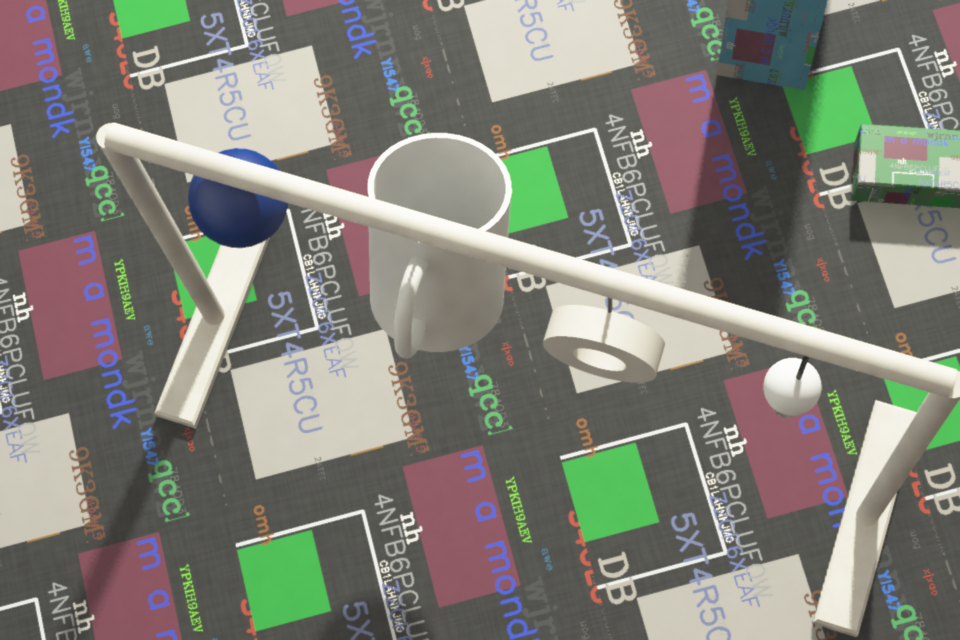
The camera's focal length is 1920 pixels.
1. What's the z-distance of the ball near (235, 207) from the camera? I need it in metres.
I'd estimate 1.06 m.
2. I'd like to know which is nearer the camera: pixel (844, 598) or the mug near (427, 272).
Pretty sure it's the mug near (427, 272).
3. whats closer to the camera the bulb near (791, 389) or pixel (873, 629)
It's the bulb near (791, 389).
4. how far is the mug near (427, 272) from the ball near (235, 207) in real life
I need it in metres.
Looks like 0.11 m.
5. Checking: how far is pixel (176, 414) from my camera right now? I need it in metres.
That's 1.34 m.
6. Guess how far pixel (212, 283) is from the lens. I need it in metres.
The camera is 1.37 m from pixel (212, 283).
